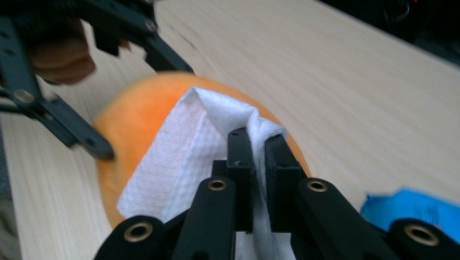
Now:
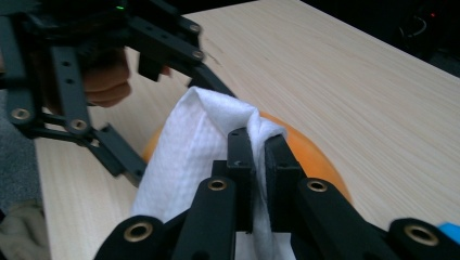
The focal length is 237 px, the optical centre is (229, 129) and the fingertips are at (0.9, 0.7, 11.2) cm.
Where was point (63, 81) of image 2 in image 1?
[3, 53]
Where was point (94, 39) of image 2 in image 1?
[37, 10]
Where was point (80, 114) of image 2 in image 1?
[25, 86]
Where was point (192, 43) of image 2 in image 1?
[147, 15]
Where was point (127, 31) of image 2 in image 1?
[73, 1]
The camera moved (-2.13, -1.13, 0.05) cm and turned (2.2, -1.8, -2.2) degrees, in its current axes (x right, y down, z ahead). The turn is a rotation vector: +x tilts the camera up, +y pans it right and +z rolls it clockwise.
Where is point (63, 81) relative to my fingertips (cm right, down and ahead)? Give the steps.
Match in image 1: (3, 53)
Lens distortion: small
Corrected for the turn = (3, 53) rotated by (-2.2, 1.8, 2.2) degrees = (22, 57)
Shift in x = 22 - 63 = -41 px
Pixels from centre = 22 - 229 = -207 px
Depth = (focal length * move right - pixels from centre * move ahead) / shift = (237 * (-2.13) - (-207) * 0.05) / (-41) = (-504.81 - (-10.35)) / (-41) = -494.46 / (-41) = 12.1 cm
Right of the camera = (x - centre x) * depth / focal length = (63 - 229) * 12.1 / 237 = -8.5 cm
Down from the camera = (y - centre y) * depth / focal length = (81 - 129) * 12.1 / 237 = -2.5 cm
From the fingertips = (right, down, depth) - fingertips = (-8.5, -2.5, 12.1) - (0.9, 0.7, 11.2) = (-9.4, -3.2, 0.9) cm
Between the fingers? no
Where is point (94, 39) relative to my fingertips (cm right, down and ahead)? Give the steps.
Match in image 1: (37, 10)
Lens distortion: small
Corrected for the turn = (37, 10) rotated by (-2.2, 1.8, 2.2) degrees = (57, 17)
Shift in x = 57 - 94 = -37 px
Pixels from centre = 57 - 229 = -172 px
Depth = (focal length * move right - pixels from centre * move ahead) / shift = (237 * (-2.13) - (-172) * 0.05) / (-37) = (-504.81 - (-8.6)) / (-37) = -496.21 / (-37) = 13.4 cm
Right of the camera = (x - centre x) * depth / focal length = (94 - 229) * 13.4 / 237 = -7.6 cm
Down from the camera = (y - centre y) * depth / focal length = (39 - 129) * 13.4 / 237 = -5.1 cm
From the fingertips = (right, down, depth) - fingertips = (-7.6, -5.1, 13.4) - (0.9, 0.7, 11.2) = (-8.5, -5.8, 2.2) cm
Between the fingers? no
